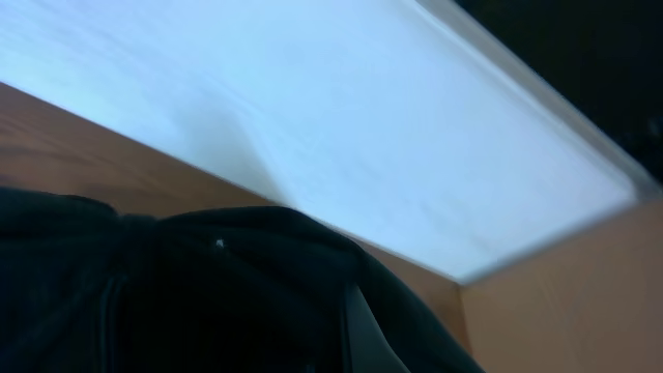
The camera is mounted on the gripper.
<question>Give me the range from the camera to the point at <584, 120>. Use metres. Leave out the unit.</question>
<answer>0.477</answer>
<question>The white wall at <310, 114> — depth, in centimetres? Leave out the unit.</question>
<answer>44.1</answer>
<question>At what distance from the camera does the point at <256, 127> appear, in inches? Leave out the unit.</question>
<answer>17.9</answer>
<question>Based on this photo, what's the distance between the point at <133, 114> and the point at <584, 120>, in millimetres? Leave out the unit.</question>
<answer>627</answer>
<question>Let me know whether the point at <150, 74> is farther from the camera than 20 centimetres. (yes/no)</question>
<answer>Yes</answer>
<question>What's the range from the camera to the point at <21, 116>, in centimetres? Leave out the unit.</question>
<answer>42.3</answer>
